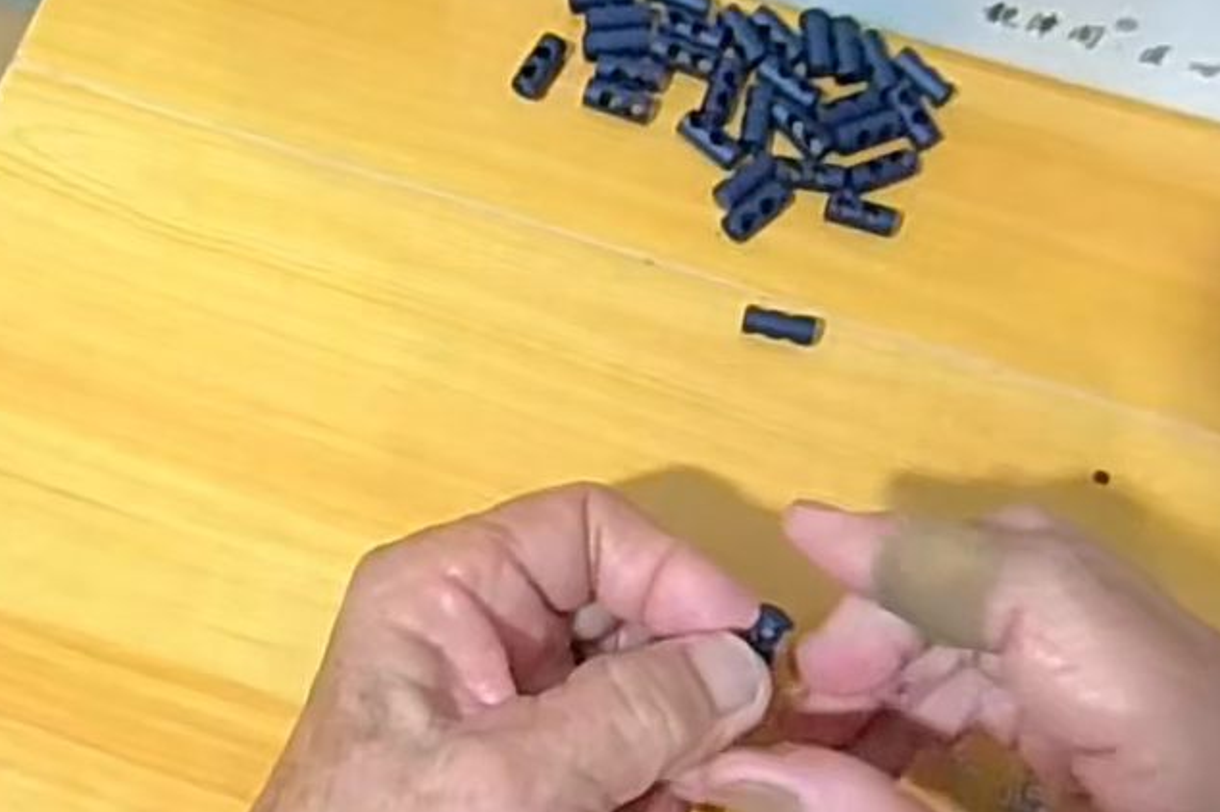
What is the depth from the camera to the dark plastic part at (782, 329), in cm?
33.1
